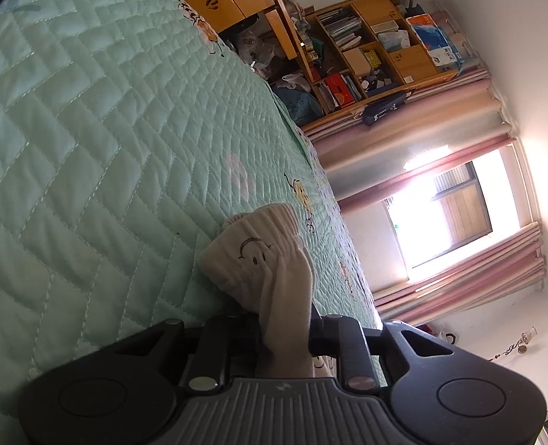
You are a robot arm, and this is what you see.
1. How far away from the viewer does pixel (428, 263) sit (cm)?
239.8 centimeters.
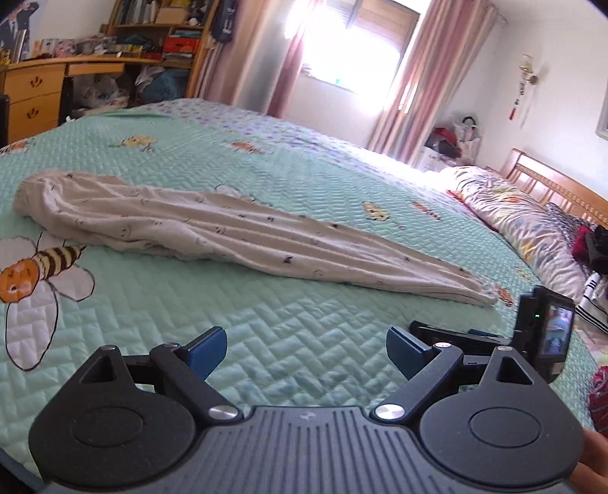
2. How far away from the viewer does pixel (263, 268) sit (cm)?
29.4 centimeters.
